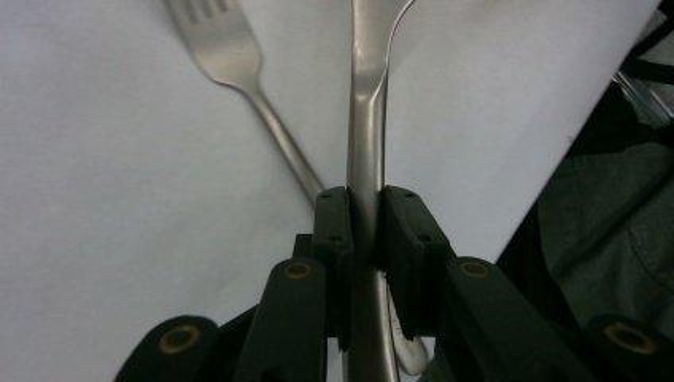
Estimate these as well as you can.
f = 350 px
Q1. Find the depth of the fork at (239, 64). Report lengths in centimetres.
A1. 12.6

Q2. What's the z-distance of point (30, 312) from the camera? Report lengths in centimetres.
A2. 10.5

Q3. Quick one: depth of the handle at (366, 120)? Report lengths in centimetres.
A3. 9.1

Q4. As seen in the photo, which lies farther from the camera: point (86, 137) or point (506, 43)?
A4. point (506, 43)

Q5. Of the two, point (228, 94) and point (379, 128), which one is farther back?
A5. point (228, 94)

